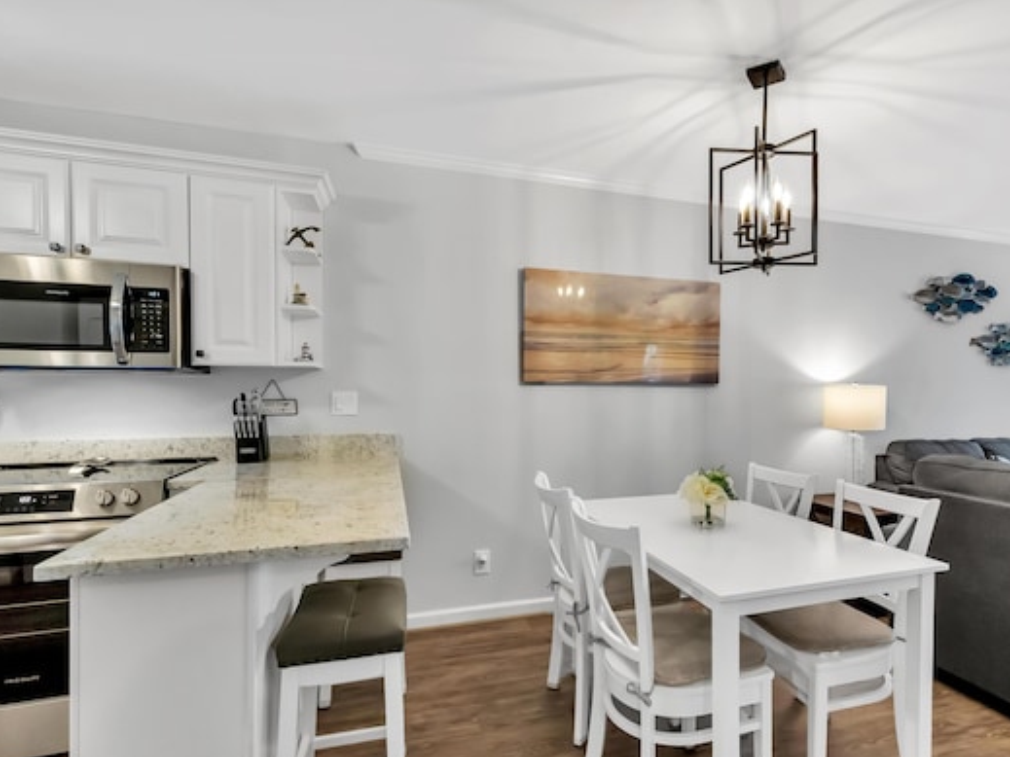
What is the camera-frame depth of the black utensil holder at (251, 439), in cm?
265.6
